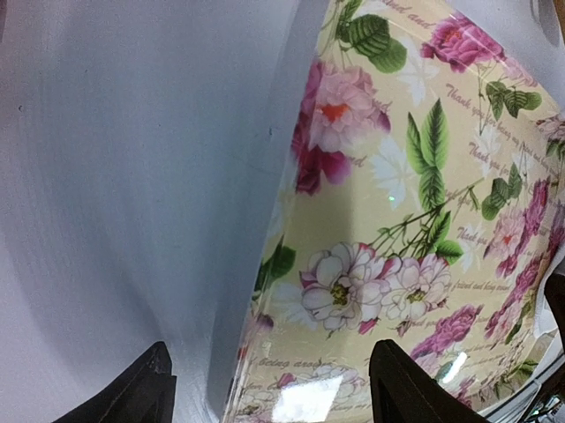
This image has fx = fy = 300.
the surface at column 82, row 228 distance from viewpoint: 79 millimeters
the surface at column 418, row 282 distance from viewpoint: 114 millimeters
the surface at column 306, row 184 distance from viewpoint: 90 millimeters
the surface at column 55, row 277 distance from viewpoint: 80 millimeters
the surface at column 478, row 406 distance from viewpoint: 173 millimeters
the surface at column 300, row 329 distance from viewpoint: 105 millimeters
